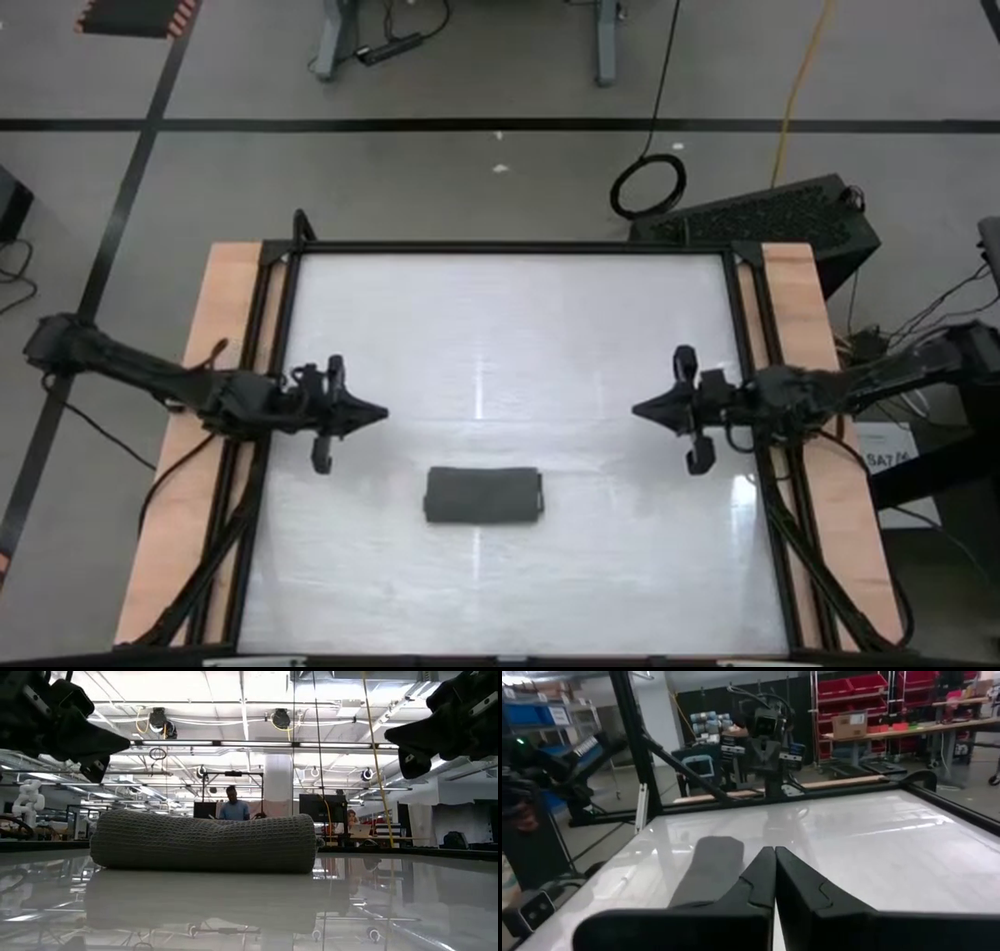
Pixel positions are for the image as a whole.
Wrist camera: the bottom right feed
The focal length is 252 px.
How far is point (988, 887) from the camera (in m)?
0.329
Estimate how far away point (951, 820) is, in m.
0.501
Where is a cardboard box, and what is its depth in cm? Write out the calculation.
Location: (849, 724)
Edge pixels: (833, 728), (867, 723)
Size in pixels = sqrt((867 - 833)^2 + (728 - 723)^2) = 34 px
True size ≈ 31.9 cm
Depth = focal length * true size / size in pixels = 252 * 31.9 / 34 = 236.4 cm
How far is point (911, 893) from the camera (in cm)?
33.9
